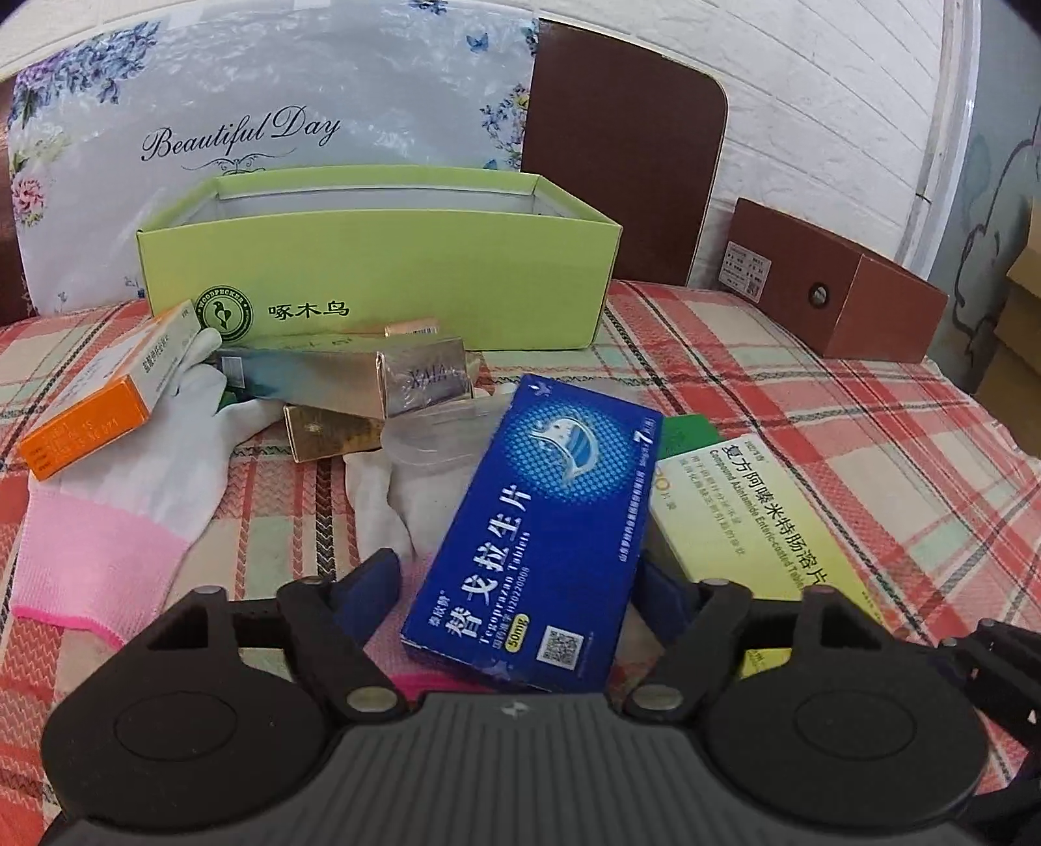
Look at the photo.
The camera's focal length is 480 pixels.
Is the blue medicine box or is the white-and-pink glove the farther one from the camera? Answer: The white-and-pink glove
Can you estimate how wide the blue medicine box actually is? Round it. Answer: Approx. 0.05 meters
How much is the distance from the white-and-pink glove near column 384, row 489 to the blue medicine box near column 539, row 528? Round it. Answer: Approx. 0.06 meters
